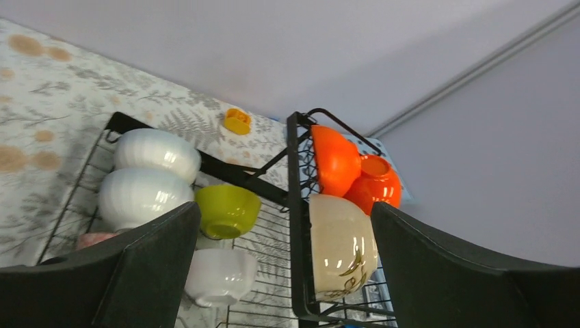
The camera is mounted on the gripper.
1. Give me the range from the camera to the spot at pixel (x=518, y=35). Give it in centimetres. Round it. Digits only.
76
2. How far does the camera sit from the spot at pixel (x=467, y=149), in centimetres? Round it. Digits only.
84
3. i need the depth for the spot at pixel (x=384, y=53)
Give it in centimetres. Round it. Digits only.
70
